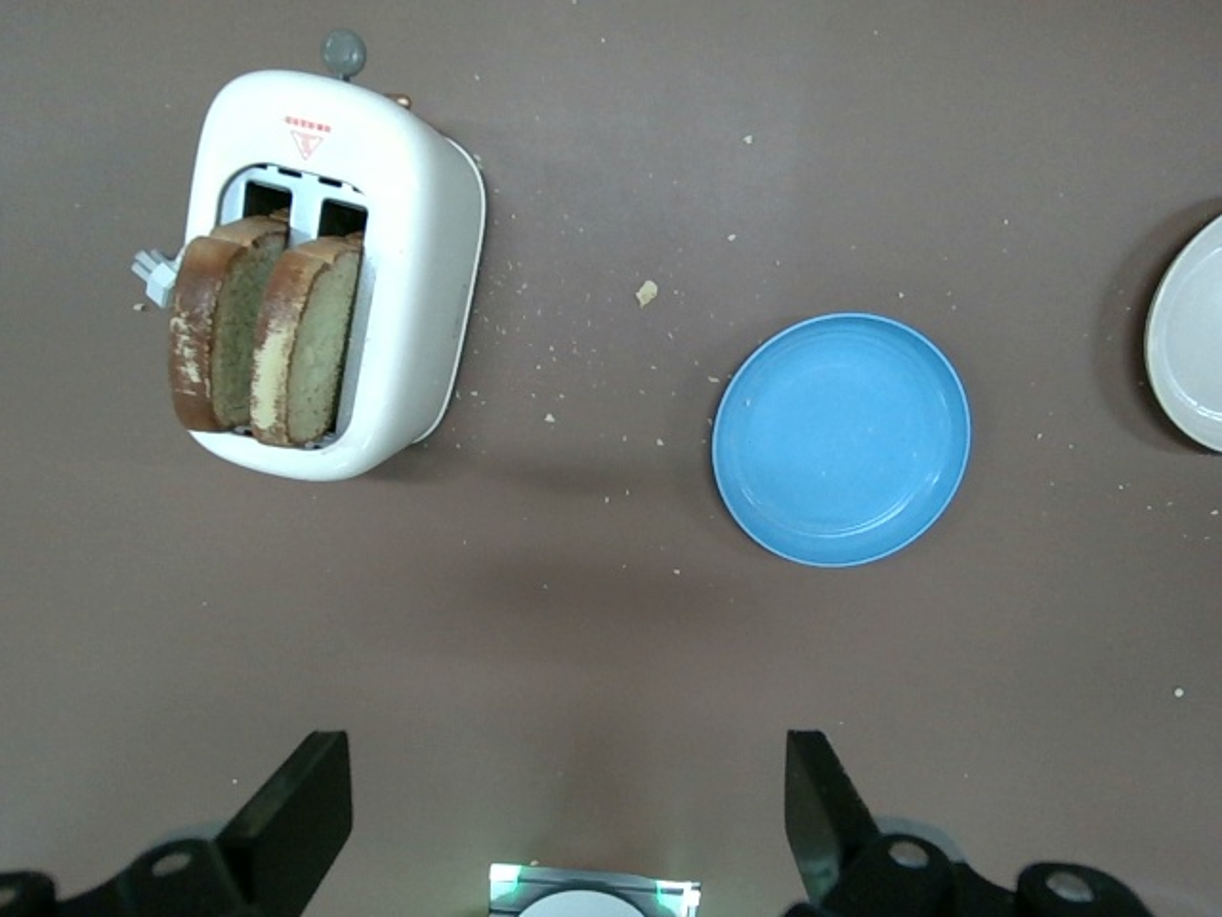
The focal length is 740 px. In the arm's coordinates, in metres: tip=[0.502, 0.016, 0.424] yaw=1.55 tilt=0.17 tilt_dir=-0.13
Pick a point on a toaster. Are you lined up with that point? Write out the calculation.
Toaster: pixel (411, 268)
Spot straight below the gripper: (614, 405)
Gap right in the image ≈ -0.105 m
Gap up in the image ≈ 0.107 m
Image right, in the arm's axes = (cos(yaw), sin(yaw)) = (cos(1.55), sin(1.55)) = (0.021, 1.000)
Image up, in the arm's axes = (-sin(yaw), cos(yaw)) = (-1.000, 0.021)
Move = gap right × image right + gap up × image up = -0.105 × (0.021, 1.000) + 0.107 × (-1.000, 0.021) = (-0.109, -0.103) m
Target = tip + move = (0.502, 0.016) + (-0.109, -0.103) = (0.393, -0.087) m
Distance to move = √((-0.109)² + (-0.103)²) = 0.150 m
Lined up (within 0.02 m)? 0.150 ≥ 0.02, so no
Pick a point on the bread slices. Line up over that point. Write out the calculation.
Bread slices: pixel (264, 335)
Spot straight below the gripper: (614, 405)
Gap right in the image ≈ -0.155 m
Gap up in the image ≈ 0.078 m
Image right, in the arm's axes = (cos(yaw), sin(yaw)) = (cos(1.55), sin(1.55)) = (0.021, 1.000)
Image up, in the arm's axes = (-sin(yaw), cos(yaw)) = (-1.000, 0.021)
Move = gap right × image right + gap up × image up = -0.155 × (0.021, 1.000) + 0.078 × (-1.000, 0.021) = (-0.081, -0.153) m
Target = tip + move = (0.502, 0.016) + (-0.081, -0.153) = (0.421, -0.137) m
Distance to move = √((-0.081)² + (-0.153)²) = 0.173 m
Already lined up (within 0.02 m)? 0.173 ≥ 0.02, so no
